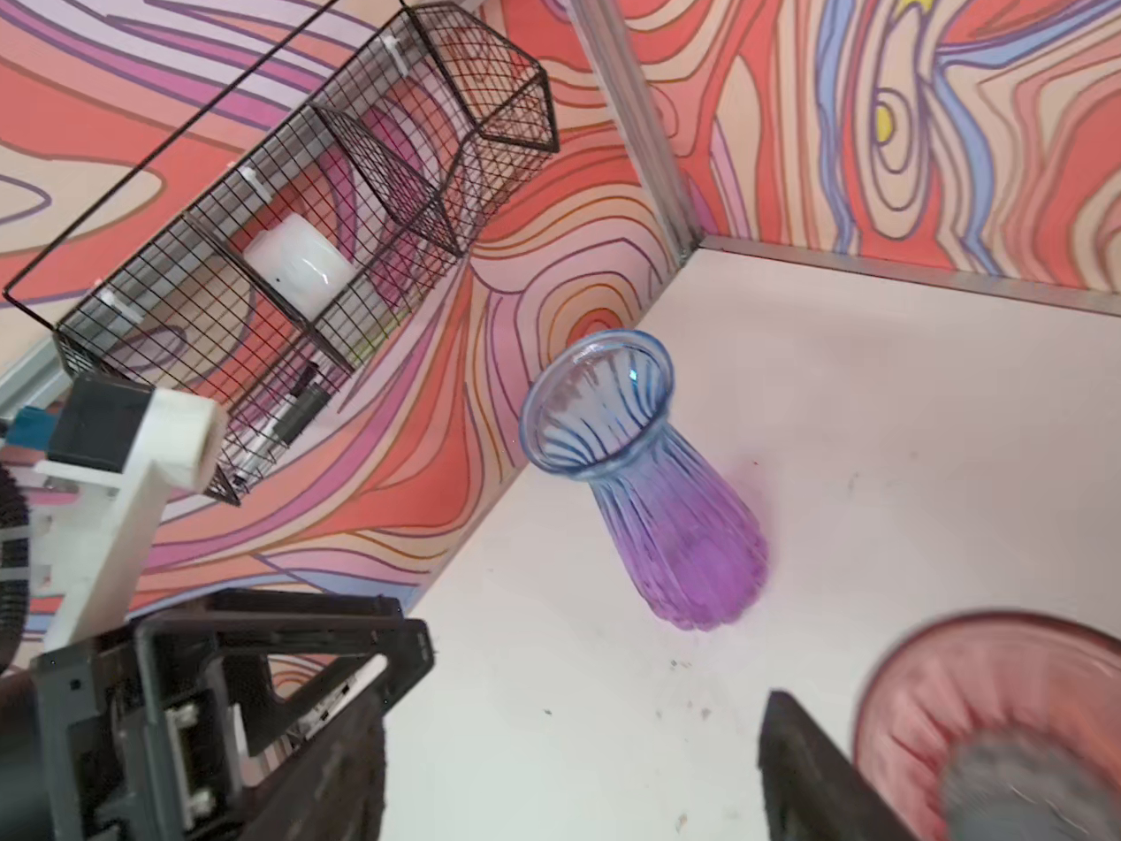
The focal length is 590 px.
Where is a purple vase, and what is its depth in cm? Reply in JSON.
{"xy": [675, 537], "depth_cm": 39.7}
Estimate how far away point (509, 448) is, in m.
0.733
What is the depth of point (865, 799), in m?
0.069
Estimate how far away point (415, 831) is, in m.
0.475
